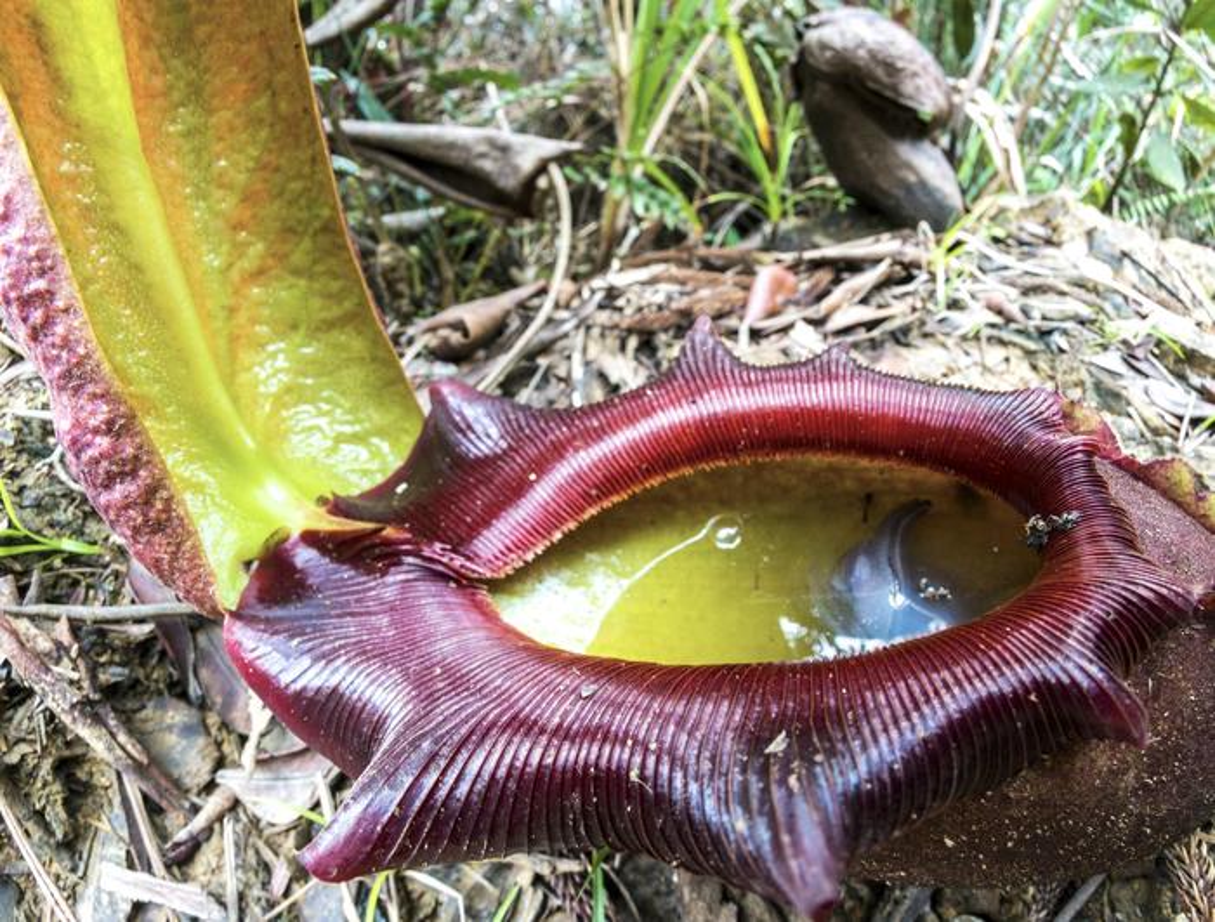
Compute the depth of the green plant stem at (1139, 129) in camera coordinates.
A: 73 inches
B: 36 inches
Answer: B
